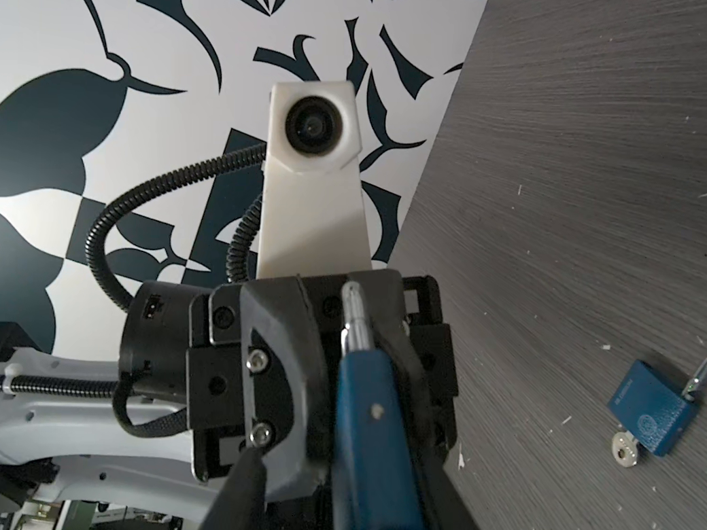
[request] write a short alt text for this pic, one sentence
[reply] a robot gripper holds a blue tool with a metal tip above a grey wood-grain surface, with a blue padlock off to the right.
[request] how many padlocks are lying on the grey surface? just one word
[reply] one
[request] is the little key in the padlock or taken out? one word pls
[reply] in
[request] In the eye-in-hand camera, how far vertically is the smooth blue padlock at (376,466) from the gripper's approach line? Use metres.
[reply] Up: 0.015 m
